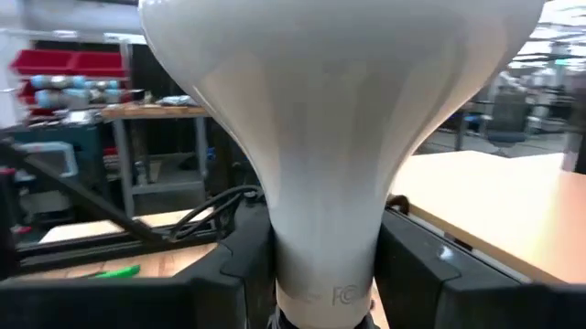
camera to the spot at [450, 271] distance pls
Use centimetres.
6.1 cm
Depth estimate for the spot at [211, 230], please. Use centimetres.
56.4 cm
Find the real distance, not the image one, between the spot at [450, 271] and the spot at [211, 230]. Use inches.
21.6 in
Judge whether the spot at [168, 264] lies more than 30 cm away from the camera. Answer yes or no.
Yes
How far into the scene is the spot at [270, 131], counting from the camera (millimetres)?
65 mm
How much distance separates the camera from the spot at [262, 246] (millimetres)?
72 mm
